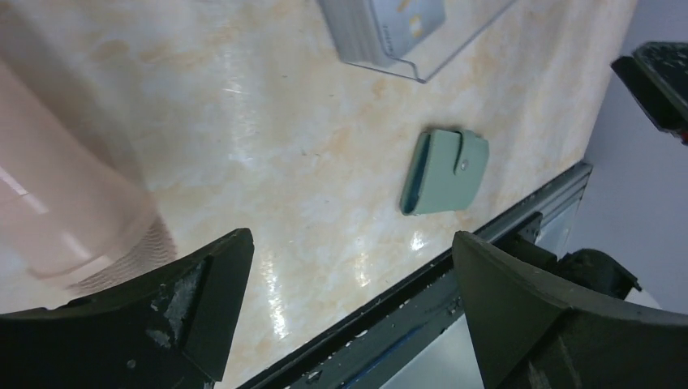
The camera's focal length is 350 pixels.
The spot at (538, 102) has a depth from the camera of 424 millimetres.
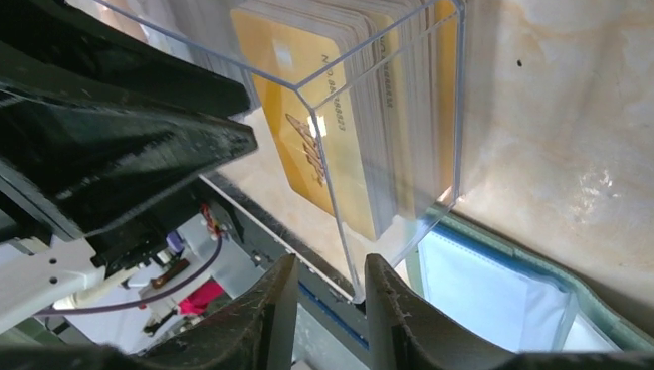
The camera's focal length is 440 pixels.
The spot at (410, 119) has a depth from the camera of 145 millimetres.
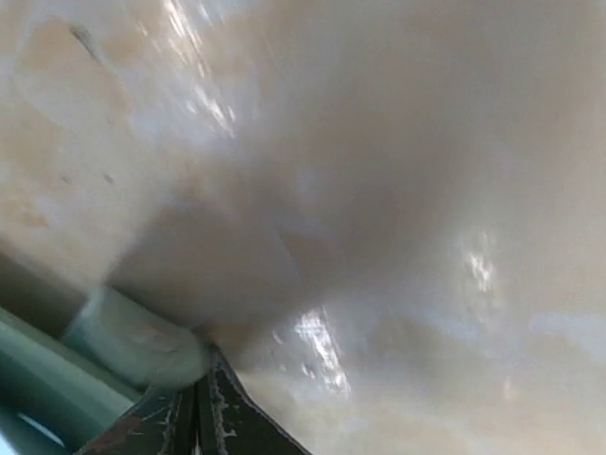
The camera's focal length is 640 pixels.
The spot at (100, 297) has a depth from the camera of 139 millimetres.
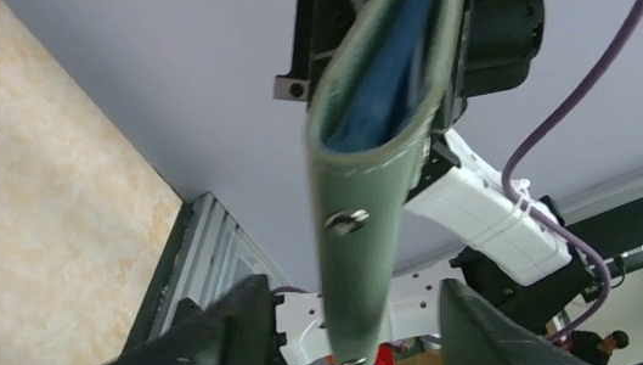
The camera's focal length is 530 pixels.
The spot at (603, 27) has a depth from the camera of 655 millimetres.
